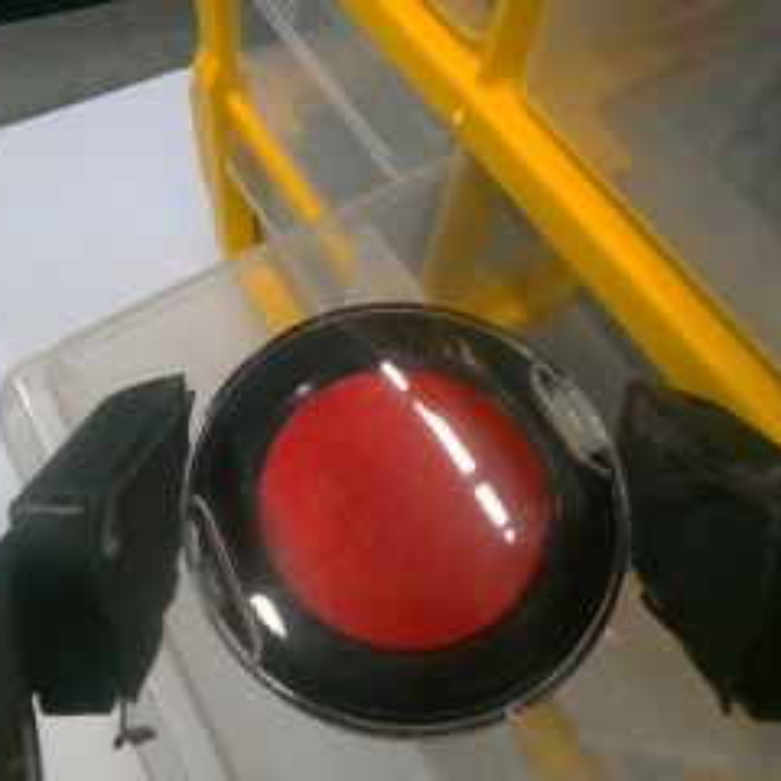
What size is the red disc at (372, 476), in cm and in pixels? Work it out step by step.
Actual size ≈ 3.3 cm
Opposite edges: (301, 405), (503, 607)
Size in the image = √((503 - 301)² + (607 - 405)²) = 286 px
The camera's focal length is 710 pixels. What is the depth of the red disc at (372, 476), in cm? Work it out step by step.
Depth = focal length × actual size / size in the image = 710 × 3.3 / 286 = 8.2 cm
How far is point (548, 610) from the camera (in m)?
0.076
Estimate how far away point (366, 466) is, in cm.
8.4
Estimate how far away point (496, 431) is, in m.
0.086
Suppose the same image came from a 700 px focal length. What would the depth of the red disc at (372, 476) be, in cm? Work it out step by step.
Depth = focal length × actual size / size in the image = 700 × 3.3 / 286 = 8.1 cm
